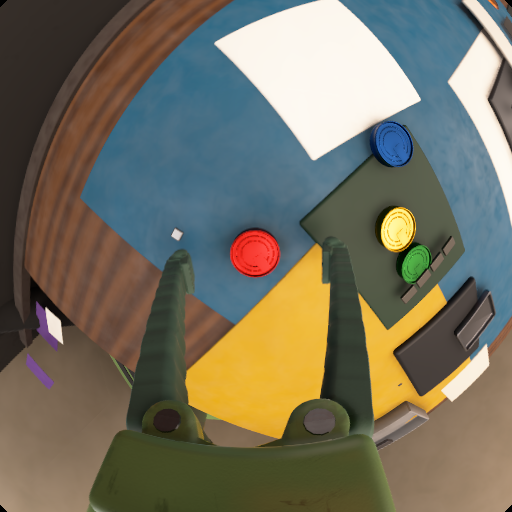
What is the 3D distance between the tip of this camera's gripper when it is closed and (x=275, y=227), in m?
0.058

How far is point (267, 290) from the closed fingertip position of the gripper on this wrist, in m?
0.080

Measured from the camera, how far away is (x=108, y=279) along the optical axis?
0.308 meters

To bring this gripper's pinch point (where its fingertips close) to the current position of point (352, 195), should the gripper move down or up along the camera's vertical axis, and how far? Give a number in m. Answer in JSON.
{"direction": "up", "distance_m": 0.081}

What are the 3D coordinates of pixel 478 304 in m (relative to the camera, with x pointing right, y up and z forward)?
(0.479, -0.105, 0.275)

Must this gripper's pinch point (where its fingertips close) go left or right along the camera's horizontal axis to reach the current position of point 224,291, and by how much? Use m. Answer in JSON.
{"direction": "left", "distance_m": 0.045}

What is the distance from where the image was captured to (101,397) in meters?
0.883

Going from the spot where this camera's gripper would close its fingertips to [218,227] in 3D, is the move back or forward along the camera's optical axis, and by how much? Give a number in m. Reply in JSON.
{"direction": "forward", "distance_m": 0.037}

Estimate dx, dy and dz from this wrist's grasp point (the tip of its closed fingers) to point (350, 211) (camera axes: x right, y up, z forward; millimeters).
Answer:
(120, 61, 20)

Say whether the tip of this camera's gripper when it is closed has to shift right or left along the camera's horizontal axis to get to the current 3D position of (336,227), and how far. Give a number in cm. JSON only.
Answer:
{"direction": "right", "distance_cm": 10.3}

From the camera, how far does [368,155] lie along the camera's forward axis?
0.762ft

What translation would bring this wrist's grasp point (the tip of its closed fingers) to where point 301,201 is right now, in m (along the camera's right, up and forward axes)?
(0.056, 0.072, 0.023)

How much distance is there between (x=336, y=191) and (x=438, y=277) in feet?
0.830

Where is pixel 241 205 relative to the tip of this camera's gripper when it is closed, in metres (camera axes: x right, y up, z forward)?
(-0.019, 0.067, 0.027)

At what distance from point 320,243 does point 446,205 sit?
23.1 centimetres

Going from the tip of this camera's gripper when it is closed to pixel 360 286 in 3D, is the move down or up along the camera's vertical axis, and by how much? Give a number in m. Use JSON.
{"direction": "down", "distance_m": 0.041}

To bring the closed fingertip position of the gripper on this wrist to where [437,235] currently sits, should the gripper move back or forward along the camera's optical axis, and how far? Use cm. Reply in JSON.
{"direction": "forward", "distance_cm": 2.4}

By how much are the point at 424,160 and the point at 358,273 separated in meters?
0.199

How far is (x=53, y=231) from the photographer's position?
11.07 inches

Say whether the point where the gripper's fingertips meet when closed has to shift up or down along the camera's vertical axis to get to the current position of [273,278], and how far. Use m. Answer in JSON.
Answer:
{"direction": "down", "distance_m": 0.027}
